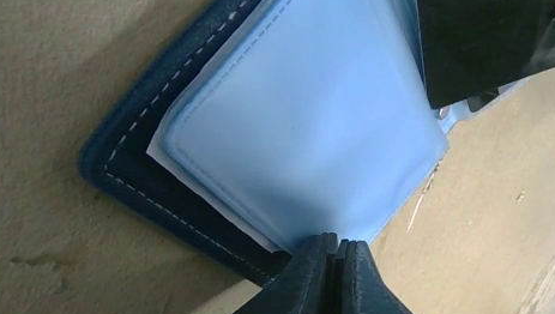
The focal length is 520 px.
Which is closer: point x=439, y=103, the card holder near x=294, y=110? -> card holder near x=294, y=110
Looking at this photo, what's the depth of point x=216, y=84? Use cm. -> 10.1
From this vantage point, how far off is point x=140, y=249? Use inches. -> 4.6
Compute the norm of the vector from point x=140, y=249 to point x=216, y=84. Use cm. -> 4.1
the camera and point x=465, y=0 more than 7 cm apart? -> yes
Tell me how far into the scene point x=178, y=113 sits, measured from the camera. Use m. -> 0.099
